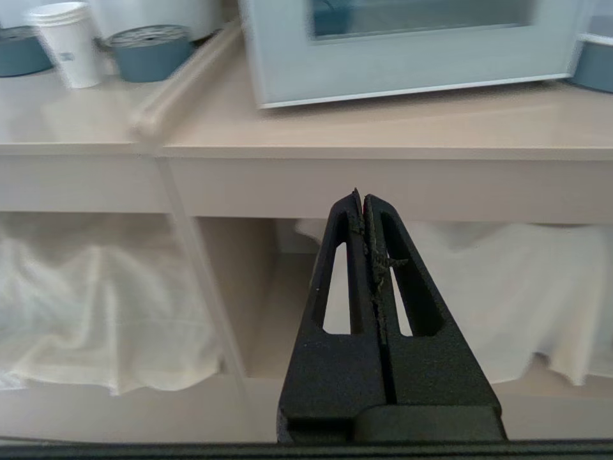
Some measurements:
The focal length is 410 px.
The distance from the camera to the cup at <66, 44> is 57.7 centimeters.
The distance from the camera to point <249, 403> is 83.9 centimeters.
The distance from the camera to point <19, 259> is 80.6 centimeters.
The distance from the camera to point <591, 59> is 47.8 centimeters.
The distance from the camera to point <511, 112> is 45.9 centimeters.
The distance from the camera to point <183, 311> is 79.1 centimeters.
